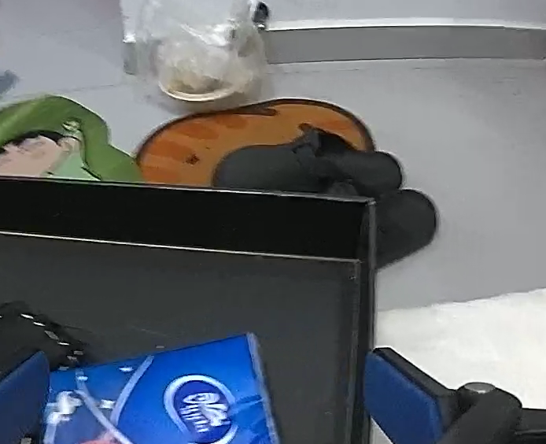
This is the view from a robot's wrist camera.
the spot at (116, 24) depth value: 1243 millimetres.
farther object (the spot at (535, 338) | the spot at (307, 4)): The spot at (307, 4).
closest between the spot at (196, 409) and the spot at (536, 23): The spot at (196, 409).
camera-to-spot at (444, 172) distance: 950 millimetres.
